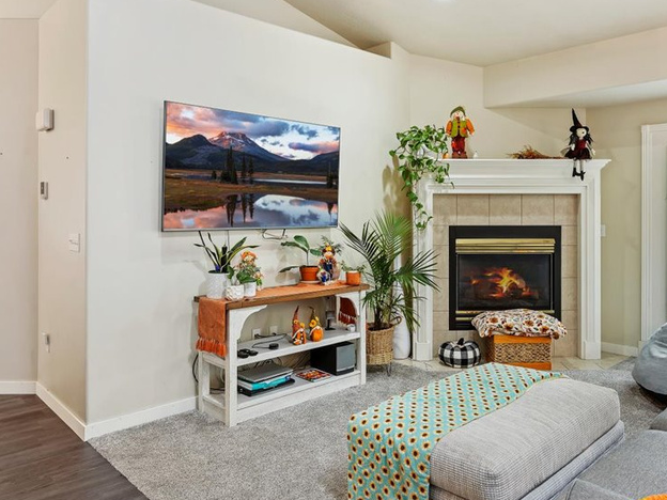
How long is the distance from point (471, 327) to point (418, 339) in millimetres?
517

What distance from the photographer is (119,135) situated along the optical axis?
10.8 feet

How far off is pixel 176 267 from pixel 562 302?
11.0ft

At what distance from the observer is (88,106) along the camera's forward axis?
319cm

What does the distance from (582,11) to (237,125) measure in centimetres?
265

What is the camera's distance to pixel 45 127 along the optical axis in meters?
3.70

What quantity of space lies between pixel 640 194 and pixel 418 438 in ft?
12.5

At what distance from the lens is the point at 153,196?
3.45m

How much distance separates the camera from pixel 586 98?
456 centimetres

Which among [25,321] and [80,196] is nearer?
[80,196]

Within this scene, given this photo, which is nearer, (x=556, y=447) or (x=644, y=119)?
(x=556, y=447)

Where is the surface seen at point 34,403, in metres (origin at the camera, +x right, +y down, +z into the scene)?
(-1.98, 1.02, 3.96)

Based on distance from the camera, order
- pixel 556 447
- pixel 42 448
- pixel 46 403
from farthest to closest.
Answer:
1. pixel 46 403
2. pixel 42 448
3. pixel 556 447

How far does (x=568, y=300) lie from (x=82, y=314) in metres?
3.88

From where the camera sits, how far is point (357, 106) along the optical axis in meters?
4.45

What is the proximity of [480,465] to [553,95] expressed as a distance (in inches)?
147

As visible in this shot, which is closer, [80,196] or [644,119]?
[80,196]

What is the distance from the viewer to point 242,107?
3.78 metres

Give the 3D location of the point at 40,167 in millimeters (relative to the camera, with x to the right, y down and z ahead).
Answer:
(-2011, -589, 3969)

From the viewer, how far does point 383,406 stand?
2389mm

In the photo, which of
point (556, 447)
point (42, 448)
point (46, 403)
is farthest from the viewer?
point (46, 403)

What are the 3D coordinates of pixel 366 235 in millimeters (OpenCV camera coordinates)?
(294, -129, 4575)

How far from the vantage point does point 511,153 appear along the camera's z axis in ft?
17.0
